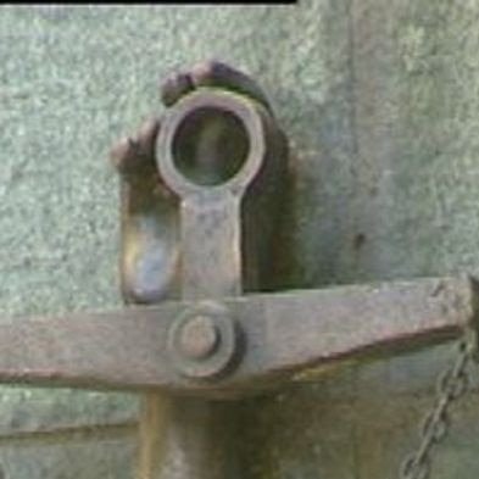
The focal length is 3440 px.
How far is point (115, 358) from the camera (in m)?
2.35
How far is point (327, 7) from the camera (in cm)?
247.8
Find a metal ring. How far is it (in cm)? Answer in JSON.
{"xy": [222, 105], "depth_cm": 238.5}
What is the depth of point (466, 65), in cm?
245.0
